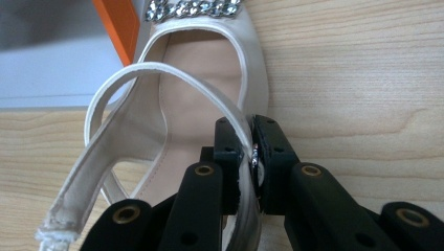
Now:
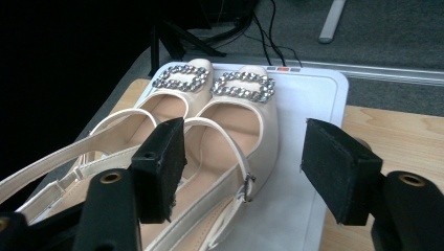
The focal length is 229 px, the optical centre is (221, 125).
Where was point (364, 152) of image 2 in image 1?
on the gripper
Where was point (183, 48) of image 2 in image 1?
out of view
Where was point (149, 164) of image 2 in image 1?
on the gripper
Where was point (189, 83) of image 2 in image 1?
out of view
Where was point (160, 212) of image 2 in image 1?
on the gripper
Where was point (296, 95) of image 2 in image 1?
out of view
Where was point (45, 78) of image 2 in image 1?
out of view
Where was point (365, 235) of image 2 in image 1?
out of view
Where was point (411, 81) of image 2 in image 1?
out of view
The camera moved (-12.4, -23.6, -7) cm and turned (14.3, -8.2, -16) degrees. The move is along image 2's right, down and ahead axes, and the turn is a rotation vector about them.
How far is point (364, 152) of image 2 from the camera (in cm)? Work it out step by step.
Same point in image 1: it moves with the camera, so can't triangulate
Estimated depth ≈ 7.2 cm
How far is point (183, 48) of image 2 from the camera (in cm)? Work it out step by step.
Same point in image 1: out of view, so can't triangulate
Estimated depth ≈ 170.0 cm
